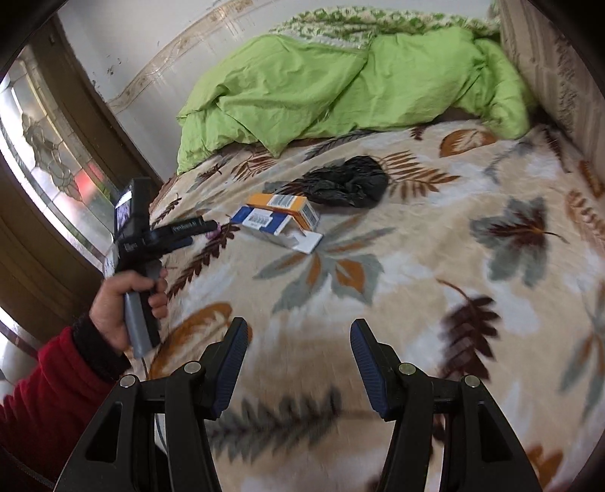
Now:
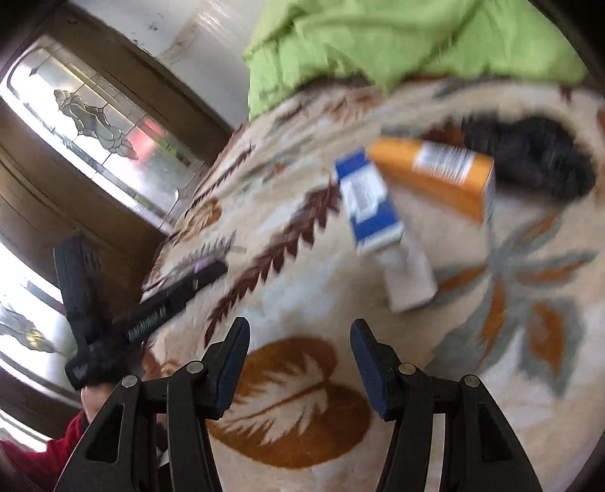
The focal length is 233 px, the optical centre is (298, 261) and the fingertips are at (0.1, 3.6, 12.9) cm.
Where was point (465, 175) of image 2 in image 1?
[290, 207]
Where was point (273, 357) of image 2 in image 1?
[196, 318]
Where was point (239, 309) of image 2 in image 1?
[174, 301]
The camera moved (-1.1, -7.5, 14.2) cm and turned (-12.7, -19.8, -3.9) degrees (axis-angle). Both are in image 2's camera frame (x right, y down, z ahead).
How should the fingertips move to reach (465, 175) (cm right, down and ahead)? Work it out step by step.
Match in image 1: (290, 207)
Lens distortion: too large to triangulate
Depth ≈ 11.0 cm
Right of the camera ≈ 10.4 cm
Down from the camera ≈ -5.4 cm
From the fingertips = (right, down, depth) - fingertips = (10.4, -5.4, 11.0) - (0.1, 3.6, 12.9) = (10.3, -9.0, -1.9) cm
Would closing now pinch that exact spot? no
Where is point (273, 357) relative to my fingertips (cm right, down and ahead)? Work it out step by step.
Match in image 1: (196, 318)
Lens distortion: small
Corrected for the turn = (196, 318) rotated by (12.7, 19.8, 3.9) degrees = (282, 259)
Shift in y = 259 - 357 = -98 px
Pixels from centre = 259 - 261 = -2 px
Depth = (focal length × move down - pixels from centre × move ahead) / shift = (233 × (-7.5) - (-2) × 14.2) / (-98) = (-1747.5 - (-28.4)) / (-98) = -1719.1 / (-98) = 17.5 cm
Right of the camera ≈ -2.0 cm
Down from the camera ≈ 7.7 cm
From the fingertips = (right, down, depth) - fingertips = (-2.0, 7.7, 17.5) - (0.1, 3.6, 12.9) = (-2.1, 4.1, 4.6) cm
Would closing now pinch that exact spot? no
